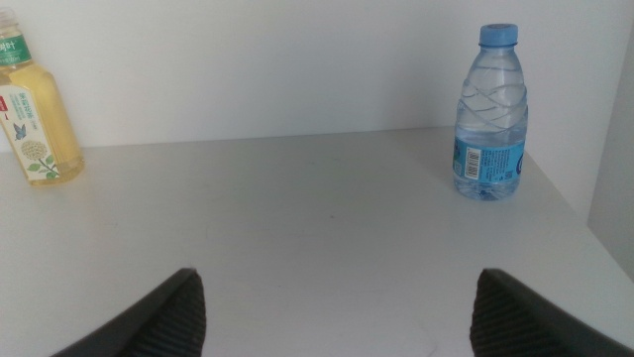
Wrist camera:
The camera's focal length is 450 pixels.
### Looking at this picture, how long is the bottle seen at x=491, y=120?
165 mm

